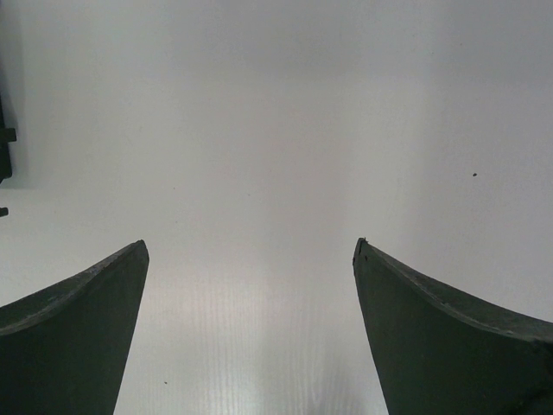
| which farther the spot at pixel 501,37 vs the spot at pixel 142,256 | spot at pixel 501,37 |
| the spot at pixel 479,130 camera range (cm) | 26 |
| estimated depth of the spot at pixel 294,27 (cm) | 25 |
